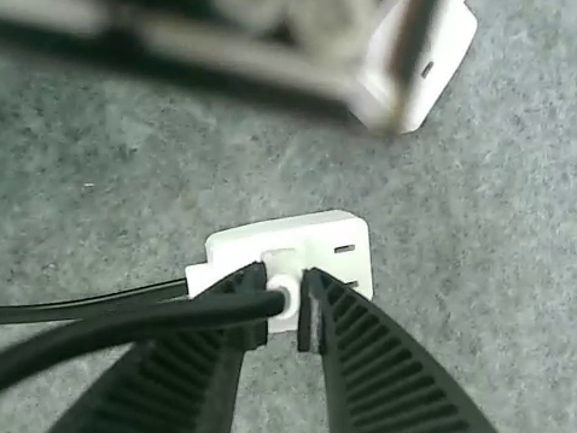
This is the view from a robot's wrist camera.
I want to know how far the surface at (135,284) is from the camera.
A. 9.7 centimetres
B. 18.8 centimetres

B

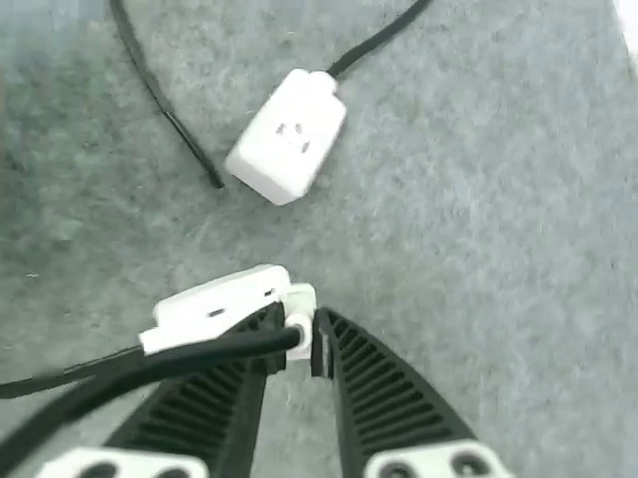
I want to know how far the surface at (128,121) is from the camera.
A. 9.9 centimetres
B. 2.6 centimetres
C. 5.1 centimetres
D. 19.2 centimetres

D

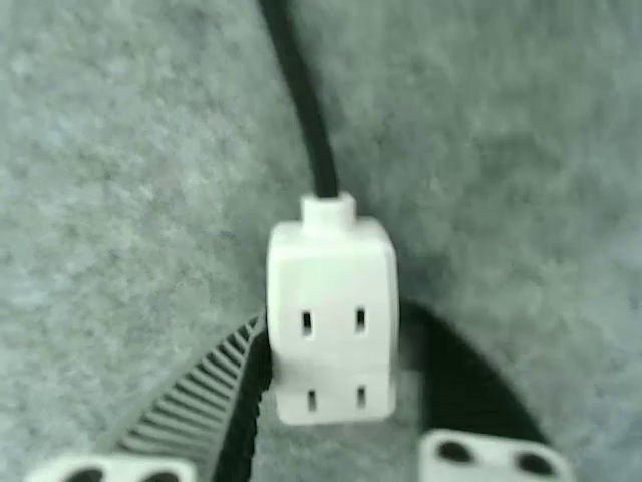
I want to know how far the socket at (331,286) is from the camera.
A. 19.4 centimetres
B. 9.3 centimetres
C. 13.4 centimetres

B

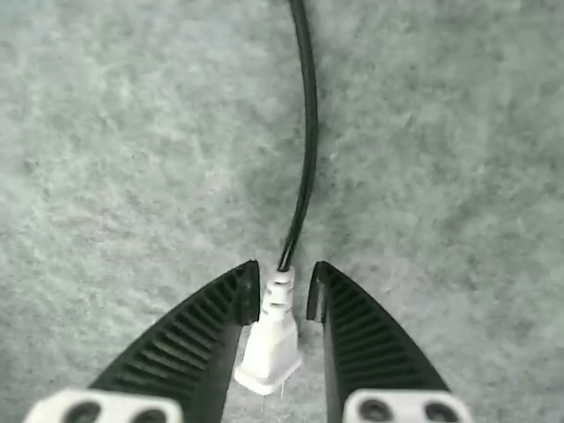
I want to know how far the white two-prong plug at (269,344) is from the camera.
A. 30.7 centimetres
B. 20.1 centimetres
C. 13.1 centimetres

C

